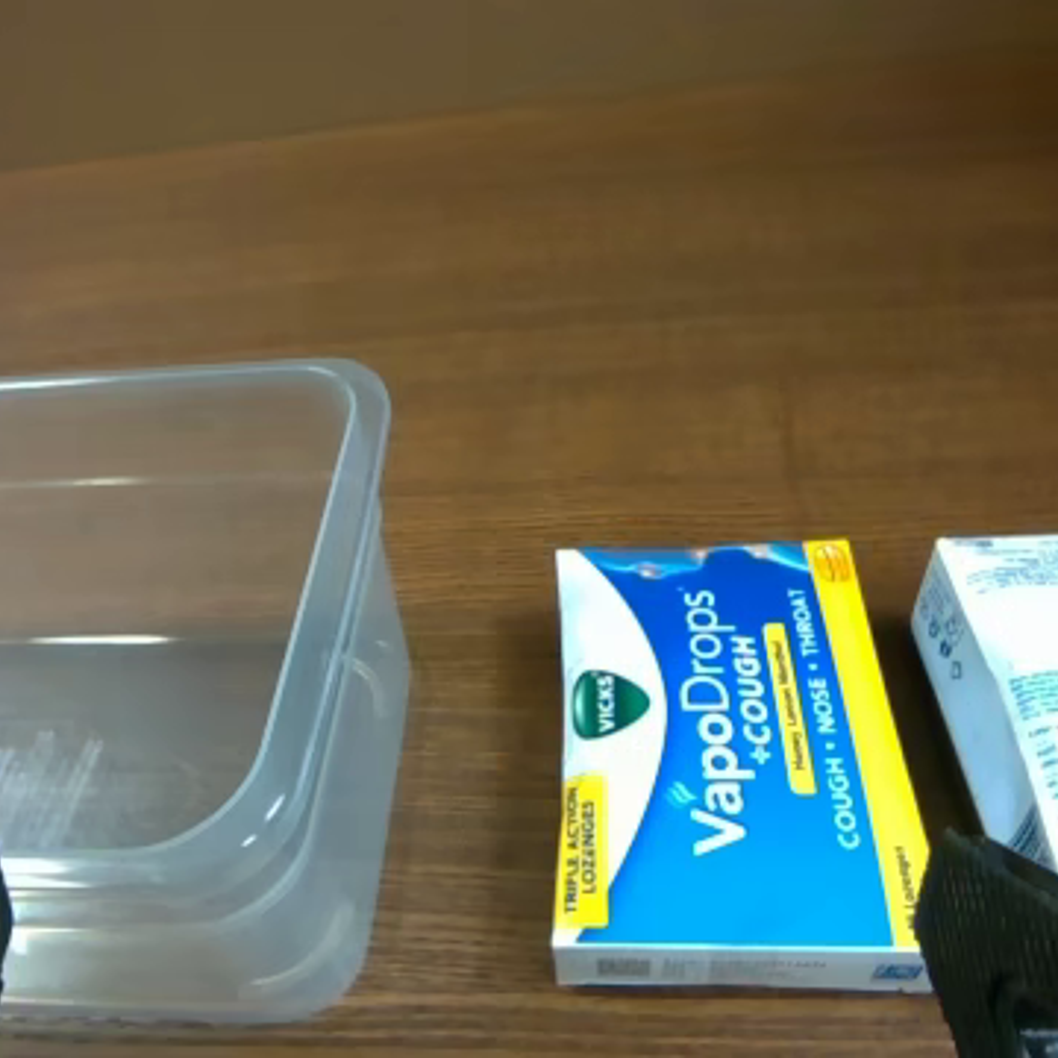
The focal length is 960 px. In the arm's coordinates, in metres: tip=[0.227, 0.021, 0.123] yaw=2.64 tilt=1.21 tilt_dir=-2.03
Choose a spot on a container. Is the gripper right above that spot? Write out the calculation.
Container: at (4, 603)
Going straight down, the gripper lands: below the picture
Offset right in the picture ≈ -0.172 m
Offset up in the picture ≈ 0.153 m
Picture right, in the arm's axes = (cos(yaw), sin(yaw)) = (cos(2.64), sin(2.64)) = (-0.877, 0.481)
Picture up, in the arm's axes = (-sin(yaw), cos(yaw)) = (-0.481, -0.877)
Move = offset right × picture right + offset up × picture up = -0.172 × (-0.877, 0.481) + 0.153 × (-0.481, -0.877) = (0.077, -0.217) m
New position = tip + move = (0.227, 0.021) + (0.077, -0.217) = (0.304, -0.196) m
Length of the move = √(0.077² + (-0.217)²) = 0.230 m
Lined up (within 0.02 m)? 0.230 ≥ 0.02, so no
